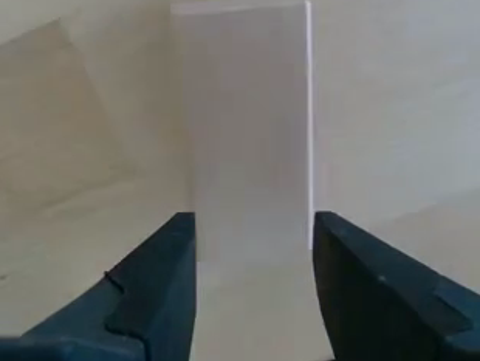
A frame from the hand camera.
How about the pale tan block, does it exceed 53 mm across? no
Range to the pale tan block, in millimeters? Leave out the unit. 147
